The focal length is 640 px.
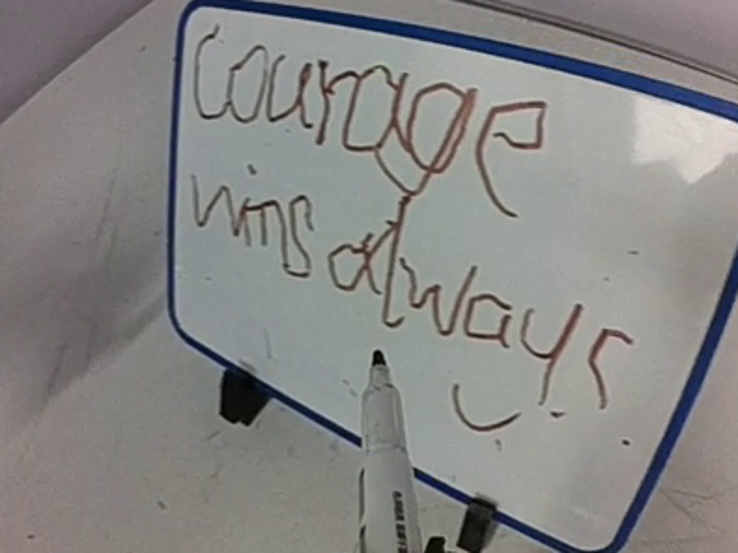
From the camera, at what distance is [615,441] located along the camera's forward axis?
9.72 inches

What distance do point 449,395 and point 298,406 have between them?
102 mm

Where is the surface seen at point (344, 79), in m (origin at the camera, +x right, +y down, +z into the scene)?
(-0.011, -0.087, 0.275)

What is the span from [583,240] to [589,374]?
2.19 inches

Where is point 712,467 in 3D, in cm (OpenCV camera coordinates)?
(19.0, 10.8, 31.2)

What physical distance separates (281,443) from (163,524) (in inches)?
3.46

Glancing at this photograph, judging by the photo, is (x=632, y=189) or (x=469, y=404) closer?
(x=632, y=189)

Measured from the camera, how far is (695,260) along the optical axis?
209 mm

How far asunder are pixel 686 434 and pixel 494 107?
0.221 meters

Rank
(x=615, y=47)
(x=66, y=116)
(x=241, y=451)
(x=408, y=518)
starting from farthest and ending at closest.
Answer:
(x=66, y=116), (x=615, y=47), (x=241, y=451), (x=408, y=518)

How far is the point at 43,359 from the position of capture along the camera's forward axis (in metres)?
0.442

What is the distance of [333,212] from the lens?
0.301 metres

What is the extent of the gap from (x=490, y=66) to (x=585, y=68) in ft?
0.125

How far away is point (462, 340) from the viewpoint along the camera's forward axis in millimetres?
279

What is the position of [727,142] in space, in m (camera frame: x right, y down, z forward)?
(0.121, -0.045, 0.191)

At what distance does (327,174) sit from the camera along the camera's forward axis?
296 millimetres

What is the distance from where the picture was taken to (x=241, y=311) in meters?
0.359

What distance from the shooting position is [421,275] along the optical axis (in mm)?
284

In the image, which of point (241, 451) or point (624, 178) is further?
point (241, 451)

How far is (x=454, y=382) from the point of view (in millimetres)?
287

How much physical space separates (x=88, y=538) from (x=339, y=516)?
161 millimetres

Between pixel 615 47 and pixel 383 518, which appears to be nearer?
pixel 383 518

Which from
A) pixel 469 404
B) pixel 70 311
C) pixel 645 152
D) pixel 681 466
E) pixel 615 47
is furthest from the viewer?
pixel 615 47
